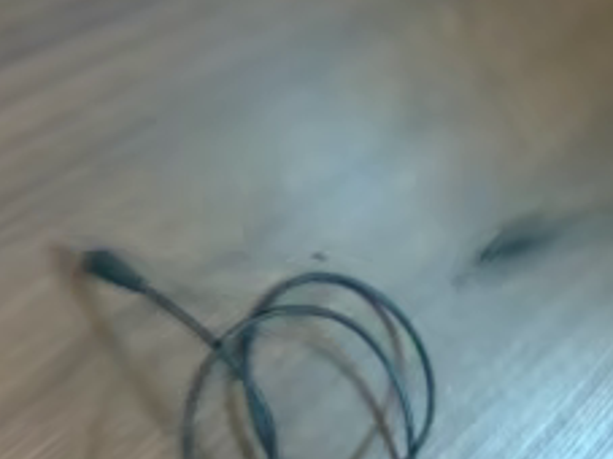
[request] Relative to the surface at (93, 68), how far back does the surface at (465, 203) sit?
[reply] 3.4 inches.
[request] What's the as-the-crow-flies distance from the surface at (217, 292) to the surface at (441, 274)?
[reply] 4.6 inches.
[request] From the camera, how far is the surface at (133, 284)?
[reply] 13.9 inches.
[request] Is the surface at (71, 141) less than 20 inches out from the lens? (yes/no)
[reply] Yes.
[request] How far from the surface at (71, 141) is the surface at (271, 168)?
[reply] 3.2 inches.
